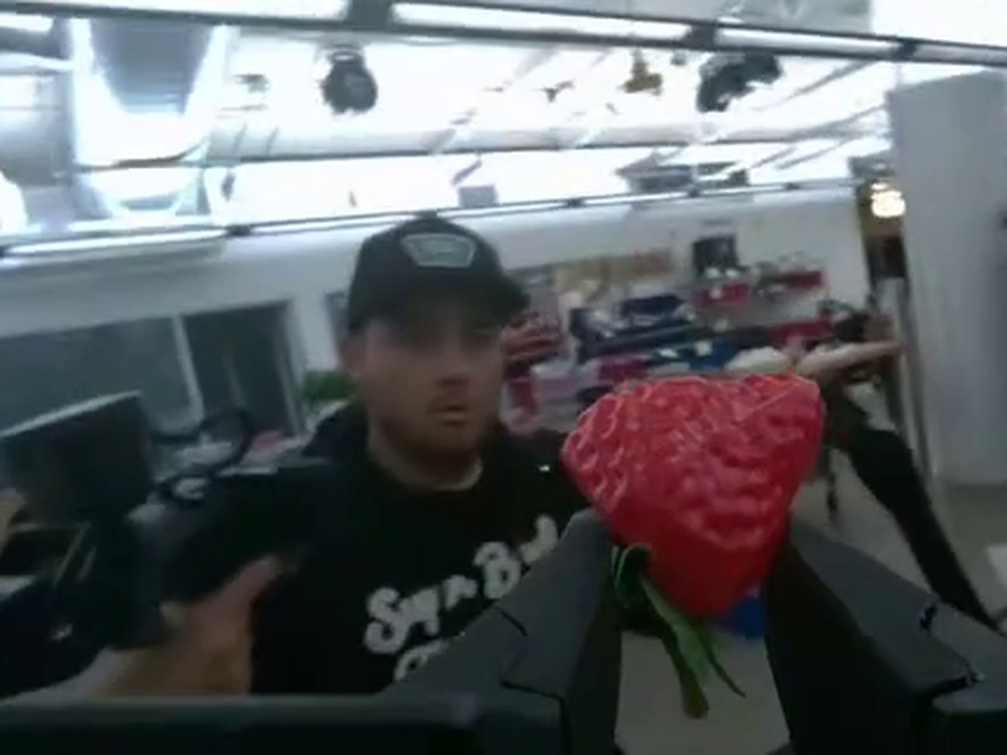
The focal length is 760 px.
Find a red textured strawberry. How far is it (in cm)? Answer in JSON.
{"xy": [690, 449], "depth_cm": 9.5}
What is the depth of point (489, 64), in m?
4.029
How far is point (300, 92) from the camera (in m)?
3.872
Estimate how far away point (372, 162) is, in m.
4.421
